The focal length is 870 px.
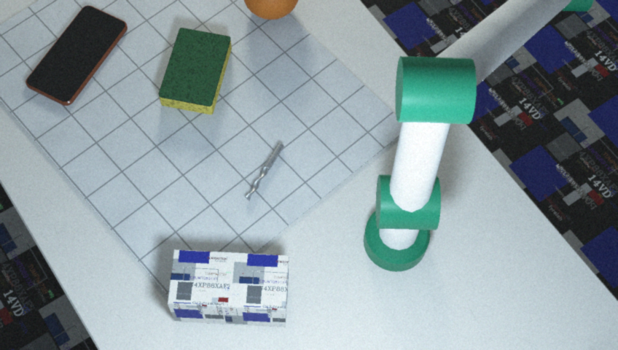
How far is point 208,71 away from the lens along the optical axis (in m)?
1.120

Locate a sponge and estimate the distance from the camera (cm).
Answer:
[195, 71], 112.0 cm

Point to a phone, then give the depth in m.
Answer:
(76, 55), 1.149 m

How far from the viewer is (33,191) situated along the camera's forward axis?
107.5cm

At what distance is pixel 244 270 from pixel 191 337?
111 mm

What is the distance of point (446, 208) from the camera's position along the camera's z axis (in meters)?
1.078

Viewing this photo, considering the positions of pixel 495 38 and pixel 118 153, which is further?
pixel 118 153

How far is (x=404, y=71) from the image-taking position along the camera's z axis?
2.474 ft

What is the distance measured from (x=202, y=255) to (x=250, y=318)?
0.294 feet

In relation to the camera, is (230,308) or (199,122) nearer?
(230,308)

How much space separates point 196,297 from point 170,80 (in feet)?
1.016

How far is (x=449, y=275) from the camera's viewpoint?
1041 mm

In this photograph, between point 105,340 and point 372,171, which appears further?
point 372,171

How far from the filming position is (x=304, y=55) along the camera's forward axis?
1168 mm

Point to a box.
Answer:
[229, 288]

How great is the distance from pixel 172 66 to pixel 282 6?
0.541ft

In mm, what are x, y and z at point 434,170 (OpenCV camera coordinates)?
(125, -5, 863)

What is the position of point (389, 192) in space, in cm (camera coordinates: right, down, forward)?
(8.5, 1.9, 92.1)

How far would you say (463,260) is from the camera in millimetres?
1049

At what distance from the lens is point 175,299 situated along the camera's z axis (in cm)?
94.4
